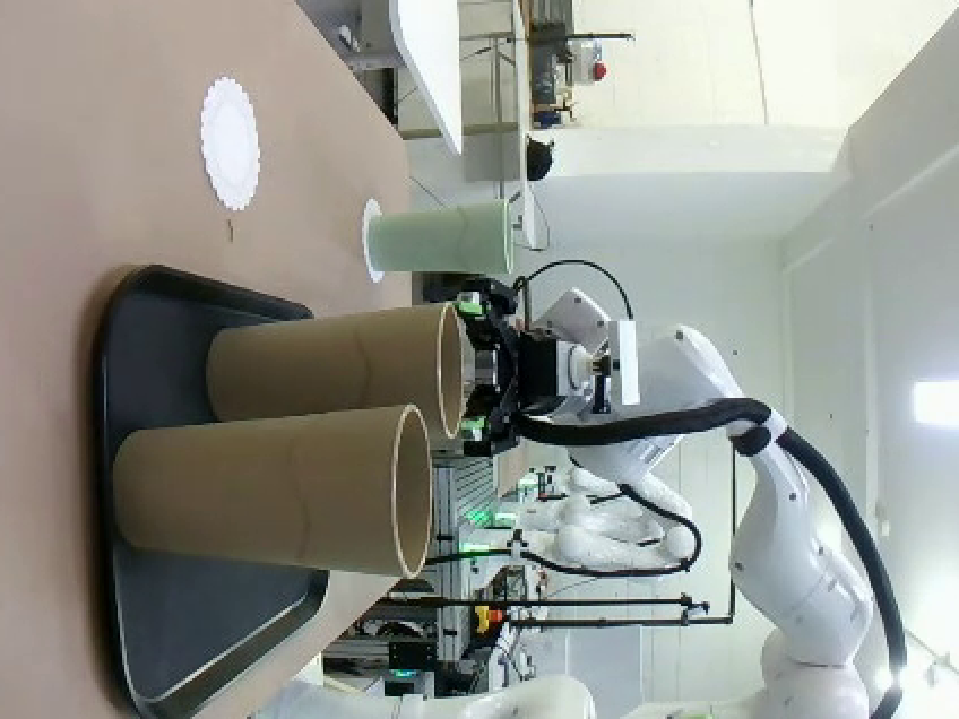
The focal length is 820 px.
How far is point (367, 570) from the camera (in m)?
0.39
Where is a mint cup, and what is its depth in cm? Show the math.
Location: (442, 236)
Edge pixels: (441, 207), (449, 272)
Size in pixels = √((449 − 441)² + (272 − 207)²) = 65 px
Real size ≈ 7.4 cm
Depth = focal length × real size ÷ size in pixels = 820 × 7.4 ÷ 65 = 93.4 cm
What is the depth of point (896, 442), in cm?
344.0
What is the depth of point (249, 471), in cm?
37.8
